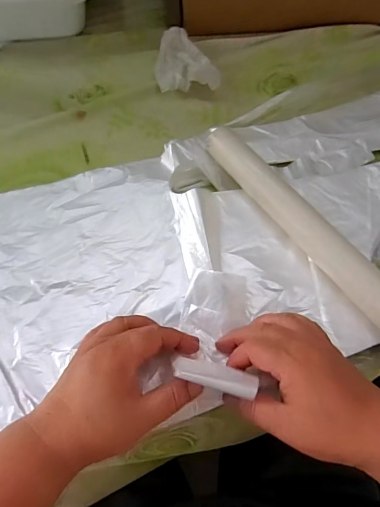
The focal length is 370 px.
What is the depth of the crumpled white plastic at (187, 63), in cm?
57.7
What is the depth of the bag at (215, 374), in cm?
29.3
